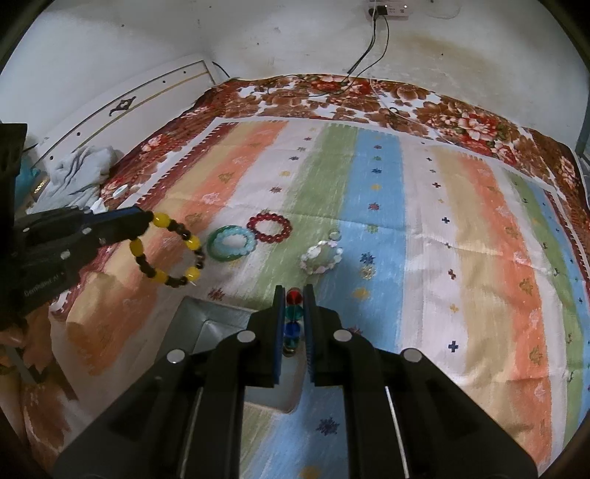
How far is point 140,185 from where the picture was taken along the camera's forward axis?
519 mm

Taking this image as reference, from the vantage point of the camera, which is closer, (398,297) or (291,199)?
(398,297)

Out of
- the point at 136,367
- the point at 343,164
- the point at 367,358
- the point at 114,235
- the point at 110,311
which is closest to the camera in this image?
the point at 367,358

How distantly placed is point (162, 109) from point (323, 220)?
38.64 inches

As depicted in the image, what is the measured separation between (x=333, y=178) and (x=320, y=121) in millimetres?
314

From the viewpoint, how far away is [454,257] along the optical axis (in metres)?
0.30

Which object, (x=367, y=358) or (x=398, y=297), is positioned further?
(x=398, y=297)

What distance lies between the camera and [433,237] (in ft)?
1.10

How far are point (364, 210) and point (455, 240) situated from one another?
17.8 centimetres

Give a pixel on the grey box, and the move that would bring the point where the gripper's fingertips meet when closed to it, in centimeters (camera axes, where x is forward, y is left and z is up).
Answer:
[221, 324], offset (13.4, 9.4, -7.4)

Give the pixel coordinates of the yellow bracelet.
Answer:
(168,254)

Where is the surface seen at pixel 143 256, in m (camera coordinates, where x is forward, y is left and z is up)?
(0.152, 0.121, -0.014)

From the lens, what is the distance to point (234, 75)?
39.96 inches

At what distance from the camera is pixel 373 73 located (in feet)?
2.55

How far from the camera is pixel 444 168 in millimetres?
466

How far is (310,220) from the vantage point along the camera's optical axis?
382 mm

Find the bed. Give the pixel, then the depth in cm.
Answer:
(479, 221), 34.7 cm

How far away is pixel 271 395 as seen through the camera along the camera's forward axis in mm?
206

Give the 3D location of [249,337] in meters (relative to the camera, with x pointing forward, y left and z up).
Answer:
(0.077, 0.017, -0.037)

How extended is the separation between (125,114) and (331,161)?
2.929 ft
